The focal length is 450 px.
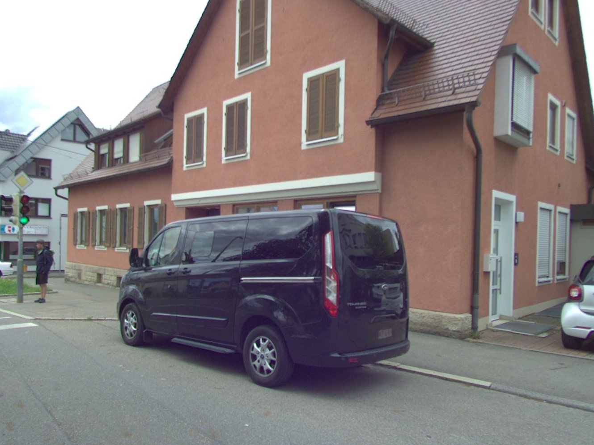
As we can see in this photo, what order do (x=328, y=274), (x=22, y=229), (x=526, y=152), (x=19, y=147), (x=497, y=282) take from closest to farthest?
(x=328, y=274) → (x=497, y=282) → (x=526, y=152) → (x=22, y=229) → (x=19, y=147)

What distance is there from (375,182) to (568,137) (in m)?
7.55

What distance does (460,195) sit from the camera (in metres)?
8.14

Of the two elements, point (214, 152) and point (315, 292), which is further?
point (214, 152)

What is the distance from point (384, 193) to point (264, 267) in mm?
4780

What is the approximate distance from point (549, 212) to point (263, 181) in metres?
7.42

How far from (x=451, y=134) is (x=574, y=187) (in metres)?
7.71

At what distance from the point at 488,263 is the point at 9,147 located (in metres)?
35.0

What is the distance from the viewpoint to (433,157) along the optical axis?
8.51m

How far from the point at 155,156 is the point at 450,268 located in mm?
10653

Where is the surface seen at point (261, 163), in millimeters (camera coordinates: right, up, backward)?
(-909, 1437, -11190)

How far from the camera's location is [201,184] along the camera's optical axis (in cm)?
1289

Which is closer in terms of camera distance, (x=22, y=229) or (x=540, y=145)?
(x=540, y=145)

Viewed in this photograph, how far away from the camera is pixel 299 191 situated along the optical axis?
1044 centimetres

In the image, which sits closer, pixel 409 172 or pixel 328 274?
pixel 328 274

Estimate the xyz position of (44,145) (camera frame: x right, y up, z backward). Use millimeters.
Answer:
(-17666, 5280, -29749)

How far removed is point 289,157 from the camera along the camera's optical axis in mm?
10562

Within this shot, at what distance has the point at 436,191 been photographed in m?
8.46

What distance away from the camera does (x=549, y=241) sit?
40.1 ft

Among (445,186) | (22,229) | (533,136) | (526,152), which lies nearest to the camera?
(445,186)

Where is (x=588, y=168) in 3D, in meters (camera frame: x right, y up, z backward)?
(9.09, 1.65, -15.13)

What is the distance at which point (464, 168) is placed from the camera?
8180 millimetres

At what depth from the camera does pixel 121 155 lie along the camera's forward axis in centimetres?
1713
